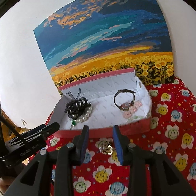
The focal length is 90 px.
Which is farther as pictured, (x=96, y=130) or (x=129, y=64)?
(x=129, y=64)

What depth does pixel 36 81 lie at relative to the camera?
1.544 ft

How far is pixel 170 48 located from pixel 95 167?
0.399 metres

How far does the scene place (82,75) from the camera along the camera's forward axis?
34.0cm

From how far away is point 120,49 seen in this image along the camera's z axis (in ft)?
0.851

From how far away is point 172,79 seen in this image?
256 mm

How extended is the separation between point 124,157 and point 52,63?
15.61 inches

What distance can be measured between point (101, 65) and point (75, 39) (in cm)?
13.6

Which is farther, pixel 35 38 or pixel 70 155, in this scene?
pixel 35 38

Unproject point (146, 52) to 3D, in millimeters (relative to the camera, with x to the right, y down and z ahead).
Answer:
(153, -149, 240)

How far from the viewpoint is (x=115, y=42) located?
250 mm

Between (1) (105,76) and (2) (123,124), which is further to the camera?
(1) (105,76)

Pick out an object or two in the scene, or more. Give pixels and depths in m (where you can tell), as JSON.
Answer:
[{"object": "pink-rimmed white box", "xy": [130, 128], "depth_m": 0.166}, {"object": "red cloth", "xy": [182, 128]}, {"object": "sunflower-field painting", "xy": [107, 52], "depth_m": 0.275}, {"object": "black feathered hair clip", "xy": [76, 105], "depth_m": 0.274}, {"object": "pearl bracelet", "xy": [86, 116]}, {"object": "wristwatch", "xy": [124, 102], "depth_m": 0.271}]

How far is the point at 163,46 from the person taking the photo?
0.208 meters

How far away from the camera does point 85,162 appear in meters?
0.168

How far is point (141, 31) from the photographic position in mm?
206

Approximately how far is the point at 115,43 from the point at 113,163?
1.055 feet

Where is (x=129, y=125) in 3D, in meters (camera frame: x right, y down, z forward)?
(0.059, 0.051, 0.160)
